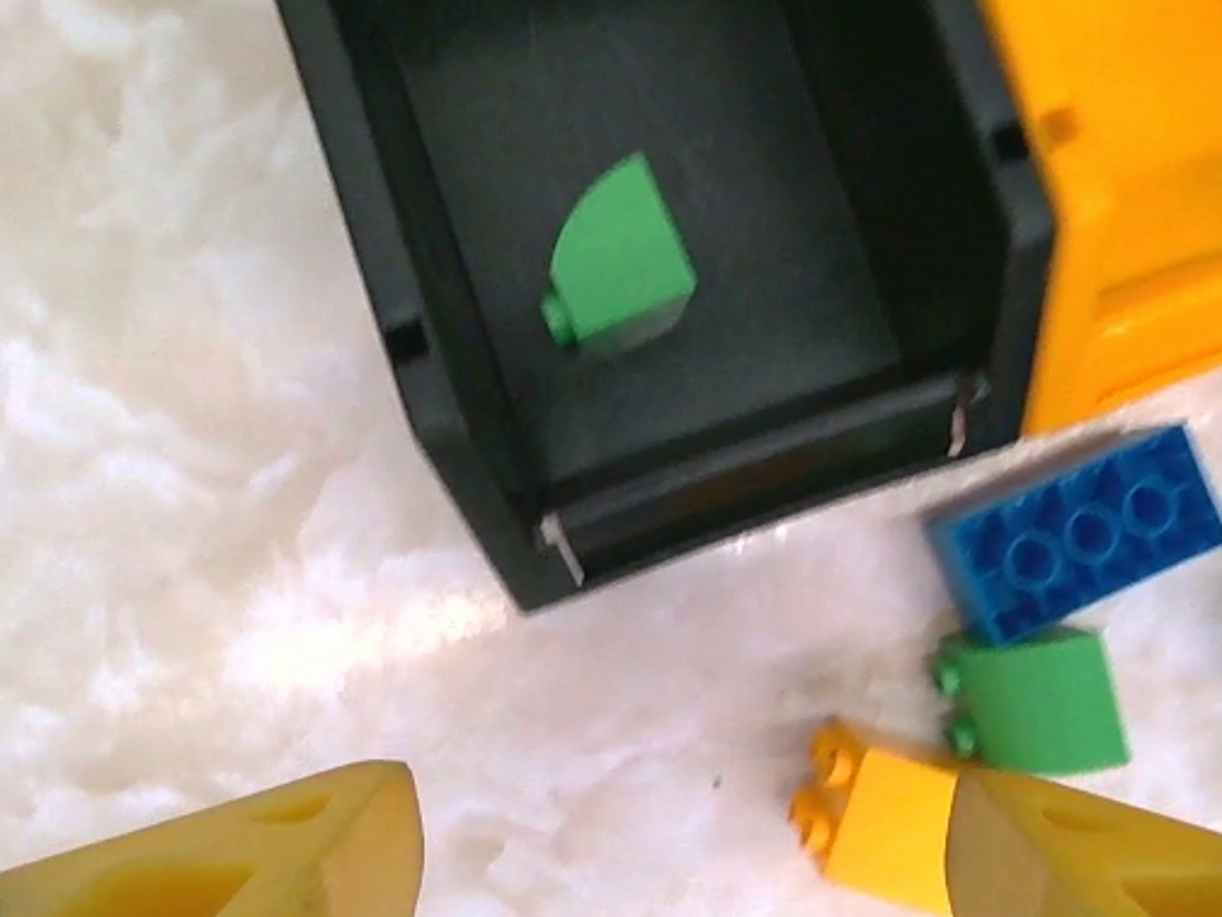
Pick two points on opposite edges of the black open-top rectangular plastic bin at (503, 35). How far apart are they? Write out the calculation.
Actual size: about 11.8 cm
Edge pixels: (357, 252), (987, 41)
Apparent size = sqrt((987 - 357)^2 + (252 - 41)^2) = 664 px
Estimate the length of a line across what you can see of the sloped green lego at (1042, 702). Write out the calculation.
Actual size: about 3.7 cm
Edge pixels: (956, 709), (1113, 697)
Apparent size = sqrt((1113 - 956)^2 + (709 - 697)^2) = 157 px
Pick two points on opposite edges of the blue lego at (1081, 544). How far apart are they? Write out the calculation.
Actual size: about 3.2 cm
Edge pixels: (1054, 475), (1102, 597)
Apparent size = sqrt((1102 - 1054)^2 + (597 - 475)^2) = 131 px
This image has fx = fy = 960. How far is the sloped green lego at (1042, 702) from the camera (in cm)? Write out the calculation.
Distance = focal length * actual size / apparent size = 960 * 3.7 / 157 = 22.6 cm
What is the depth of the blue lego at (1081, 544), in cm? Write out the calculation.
Distance = focal length * actual size / apparent size = 960 * 3.2 / 131 = 23.5 cm
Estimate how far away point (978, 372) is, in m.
0.201
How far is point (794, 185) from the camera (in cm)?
24.6
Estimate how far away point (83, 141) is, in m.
0.236
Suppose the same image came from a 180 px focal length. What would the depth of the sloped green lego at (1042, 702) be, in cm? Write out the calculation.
Distance = focal length * actual size / apparent size = 180 * 3.7 / 157 = 4.2 cm
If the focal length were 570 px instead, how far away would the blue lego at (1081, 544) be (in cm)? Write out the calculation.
Distance = focal length * actual size / apparent size = 570 * 3.2 / 131 = 13.9 cm
